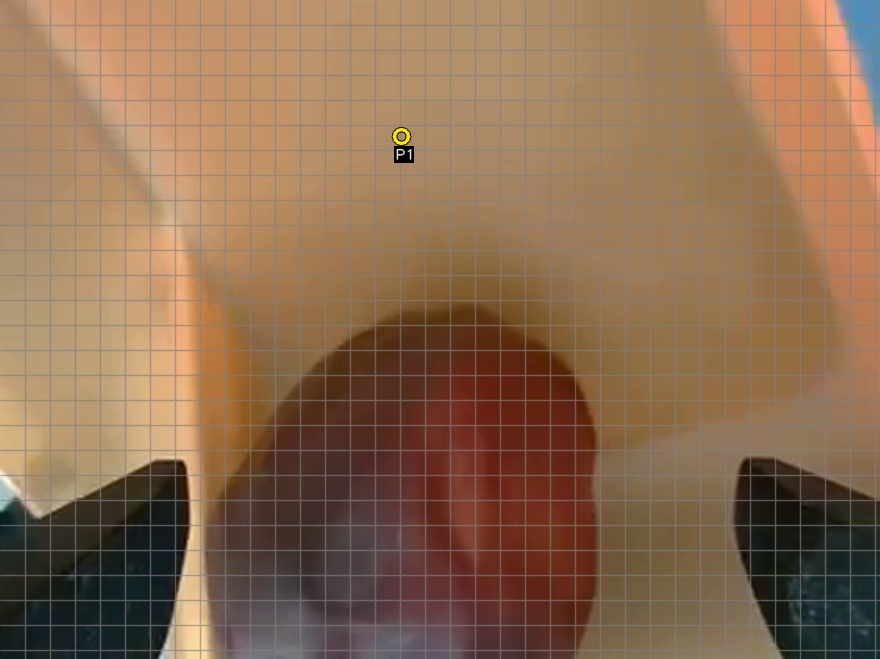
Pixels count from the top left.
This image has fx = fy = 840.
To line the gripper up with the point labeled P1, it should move 0.6 centimeters to the left and 3.7 centimeters up.
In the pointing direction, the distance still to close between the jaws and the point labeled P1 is 6.8 centimeters.
